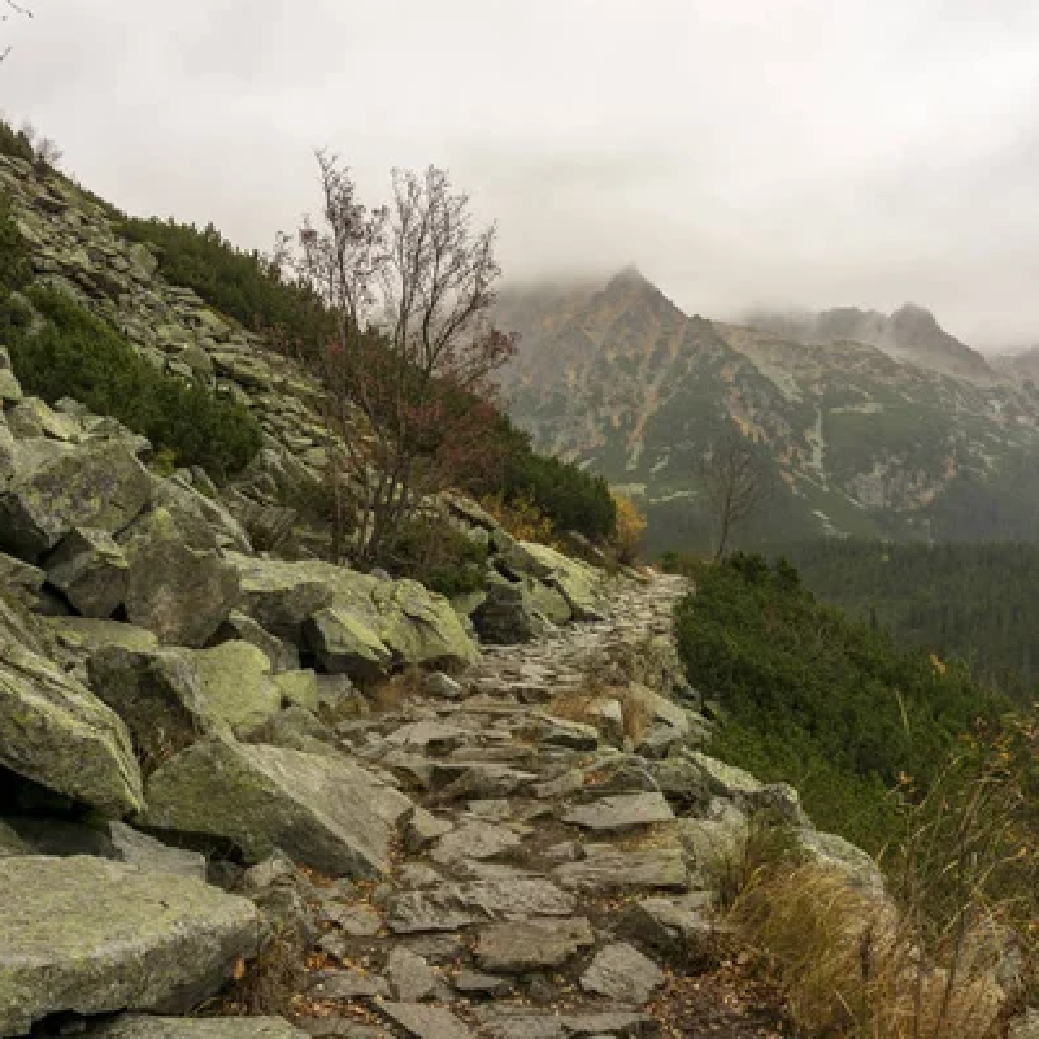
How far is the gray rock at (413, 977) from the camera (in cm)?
401.6
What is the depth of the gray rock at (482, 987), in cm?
397.1
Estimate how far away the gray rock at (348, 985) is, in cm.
384.3
